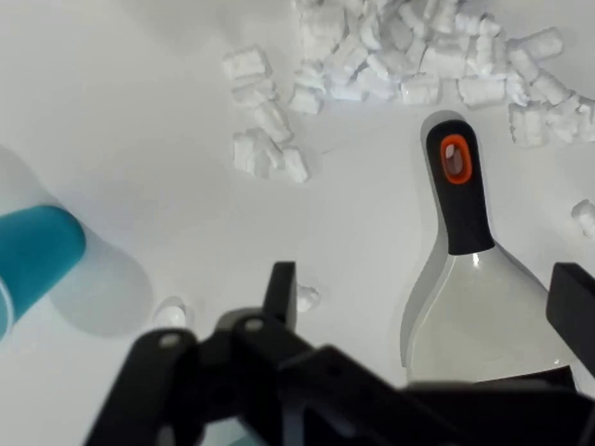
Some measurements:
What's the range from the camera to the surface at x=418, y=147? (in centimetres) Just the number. 36.9
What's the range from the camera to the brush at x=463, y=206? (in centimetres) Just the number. 34.7
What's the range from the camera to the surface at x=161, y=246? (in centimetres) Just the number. 43.2
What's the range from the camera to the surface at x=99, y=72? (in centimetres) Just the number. 38.6
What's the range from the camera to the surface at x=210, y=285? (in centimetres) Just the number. 43.9
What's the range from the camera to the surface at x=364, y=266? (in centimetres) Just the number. 41.1
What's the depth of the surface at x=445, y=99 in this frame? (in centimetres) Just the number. 35.3
